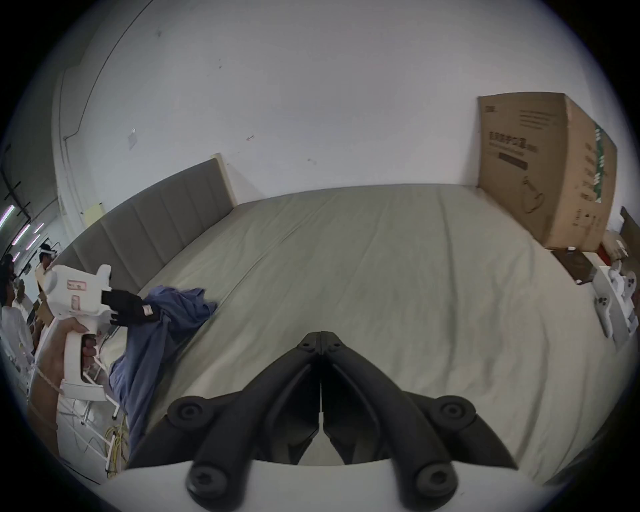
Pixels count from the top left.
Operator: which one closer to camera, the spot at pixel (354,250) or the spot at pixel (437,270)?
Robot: the spot at pixel (437,270)
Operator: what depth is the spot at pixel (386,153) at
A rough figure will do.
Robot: 82 centimetres
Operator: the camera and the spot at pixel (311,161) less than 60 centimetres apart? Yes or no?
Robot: no
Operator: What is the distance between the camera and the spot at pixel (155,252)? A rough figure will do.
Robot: 63 centimetres
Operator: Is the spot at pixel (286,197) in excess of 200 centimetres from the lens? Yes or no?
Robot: no
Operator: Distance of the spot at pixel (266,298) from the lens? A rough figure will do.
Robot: 40 centimetres
